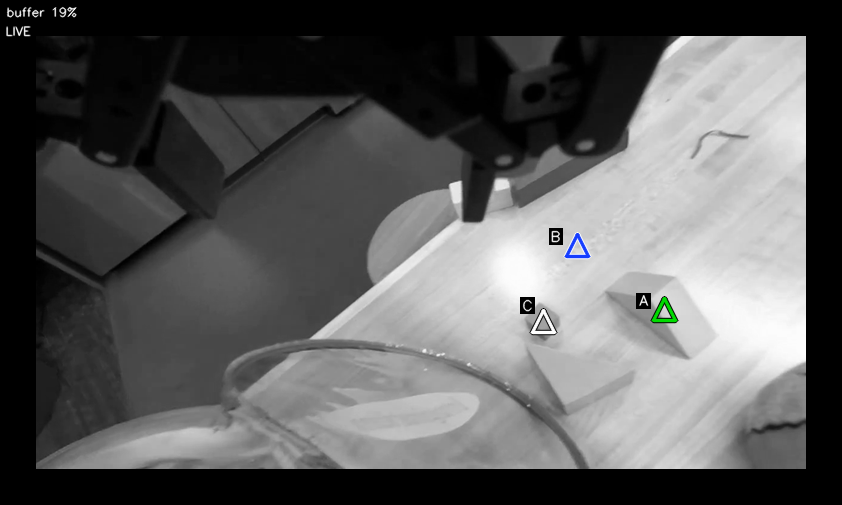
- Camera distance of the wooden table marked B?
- 52.9cm
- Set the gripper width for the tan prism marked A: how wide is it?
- 5.3cm
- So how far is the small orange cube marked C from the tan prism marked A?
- 11.4cm
